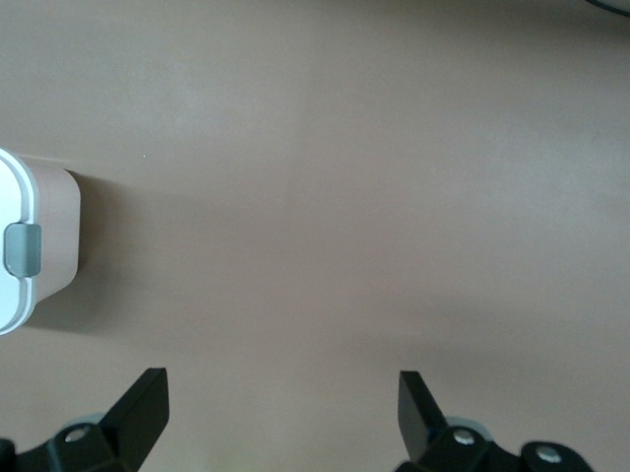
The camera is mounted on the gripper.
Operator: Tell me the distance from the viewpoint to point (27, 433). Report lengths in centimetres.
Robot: 67.2
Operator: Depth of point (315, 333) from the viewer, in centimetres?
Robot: 63.5
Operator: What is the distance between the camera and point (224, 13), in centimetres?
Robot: 57.1
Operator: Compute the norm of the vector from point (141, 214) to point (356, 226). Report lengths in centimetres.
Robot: 33.6
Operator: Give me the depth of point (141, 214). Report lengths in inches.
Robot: 24.2
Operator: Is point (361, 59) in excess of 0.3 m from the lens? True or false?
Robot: True.
